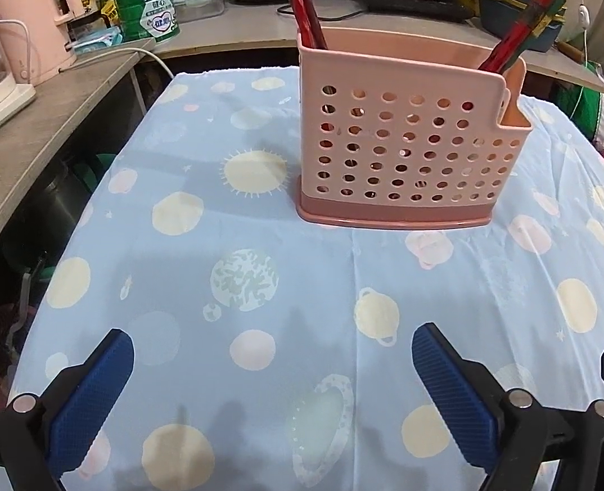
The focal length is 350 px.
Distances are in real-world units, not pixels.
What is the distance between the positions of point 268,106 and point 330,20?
37.8 cm

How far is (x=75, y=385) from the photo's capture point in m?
0.071

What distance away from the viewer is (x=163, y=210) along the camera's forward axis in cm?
29.4

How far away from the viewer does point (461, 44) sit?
8.60 inches

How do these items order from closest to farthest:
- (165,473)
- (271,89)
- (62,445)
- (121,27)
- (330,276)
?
(62,445), (165,473), (330,276), (271,89), (121,27)

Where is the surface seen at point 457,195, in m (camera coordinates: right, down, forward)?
(0.131, -0.040, 0.267)

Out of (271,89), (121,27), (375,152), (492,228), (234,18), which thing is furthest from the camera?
(234,18)

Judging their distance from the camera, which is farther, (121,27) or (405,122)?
(121,27)

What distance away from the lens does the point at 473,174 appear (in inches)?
9.80

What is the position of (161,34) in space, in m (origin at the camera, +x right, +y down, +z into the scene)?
(-0.283, -0.435, 0.574)

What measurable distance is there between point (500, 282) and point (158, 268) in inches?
10.95

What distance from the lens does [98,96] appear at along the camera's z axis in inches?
15.77

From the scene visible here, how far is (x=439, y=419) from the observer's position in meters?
0.192

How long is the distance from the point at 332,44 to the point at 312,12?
31 mm

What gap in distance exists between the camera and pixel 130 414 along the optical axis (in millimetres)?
189

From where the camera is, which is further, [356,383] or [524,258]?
[524,258]

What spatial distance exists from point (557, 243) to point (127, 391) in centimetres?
38.6

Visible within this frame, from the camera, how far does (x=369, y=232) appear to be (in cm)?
28.4

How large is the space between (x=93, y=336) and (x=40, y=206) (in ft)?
1.303

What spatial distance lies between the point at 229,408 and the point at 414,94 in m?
0.229

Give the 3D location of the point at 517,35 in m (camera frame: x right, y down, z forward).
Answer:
(0.141, -0.129, 0.158)

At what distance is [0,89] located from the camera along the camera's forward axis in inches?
14.32

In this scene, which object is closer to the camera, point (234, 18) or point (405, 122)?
point (405, 122)
